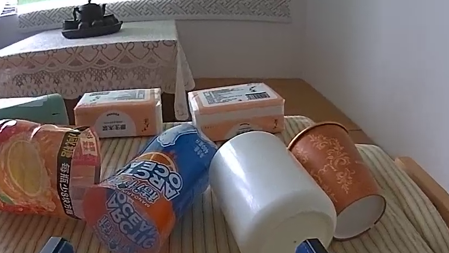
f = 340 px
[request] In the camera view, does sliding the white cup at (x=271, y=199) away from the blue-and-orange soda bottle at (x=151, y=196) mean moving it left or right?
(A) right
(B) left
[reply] A
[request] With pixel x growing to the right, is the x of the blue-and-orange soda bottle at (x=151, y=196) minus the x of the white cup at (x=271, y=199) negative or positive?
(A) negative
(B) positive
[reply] A
